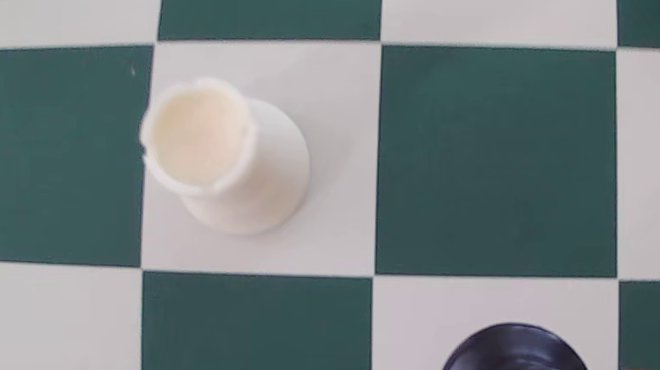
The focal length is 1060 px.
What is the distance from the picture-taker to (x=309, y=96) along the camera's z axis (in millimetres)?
164

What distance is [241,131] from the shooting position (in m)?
0.132

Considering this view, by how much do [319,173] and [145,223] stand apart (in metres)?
0.029

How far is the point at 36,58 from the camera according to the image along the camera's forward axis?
6.65 inches

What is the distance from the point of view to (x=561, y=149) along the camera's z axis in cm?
15.9

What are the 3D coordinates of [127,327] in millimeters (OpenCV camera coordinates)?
(-33, 22, 161)

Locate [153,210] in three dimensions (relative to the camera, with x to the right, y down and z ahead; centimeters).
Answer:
(-2.8, 0.4, 16.3)

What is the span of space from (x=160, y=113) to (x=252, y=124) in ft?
0.041

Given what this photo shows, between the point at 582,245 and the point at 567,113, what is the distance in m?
0.021

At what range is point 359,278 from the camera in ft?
0.522

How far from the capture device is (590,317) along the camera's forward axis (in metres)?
0.155

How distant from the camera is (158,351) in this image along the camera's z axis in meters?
0.161

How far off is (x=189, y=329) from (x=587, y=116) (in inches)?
2.77

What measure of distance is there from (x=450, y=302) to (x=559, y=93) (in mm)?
37

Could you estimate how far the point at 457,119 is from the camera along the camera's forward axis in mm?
161

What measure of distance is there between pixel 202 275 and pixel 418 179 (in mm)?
37

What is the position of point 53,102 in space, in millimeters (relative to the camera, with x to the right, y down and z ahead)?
(-47, -14, 168)

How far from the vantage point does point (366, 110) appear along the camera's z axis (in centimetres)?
16.2
